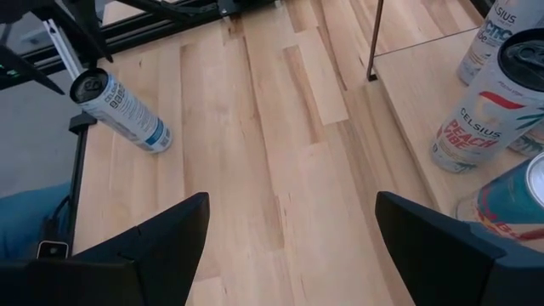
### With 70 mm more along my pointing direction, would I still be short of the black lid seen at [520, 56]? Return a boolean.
true

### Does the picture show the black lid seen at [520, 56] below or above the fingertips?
above

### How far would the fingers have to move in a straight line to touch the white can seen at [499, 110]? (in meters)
~0.195 m

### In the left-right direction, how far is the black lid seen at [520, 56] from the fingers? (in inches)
right: 6.4 in

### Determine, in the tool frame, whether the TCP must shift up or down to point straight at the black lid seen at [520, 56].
up

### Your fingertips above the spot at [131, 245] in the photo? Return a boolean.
true

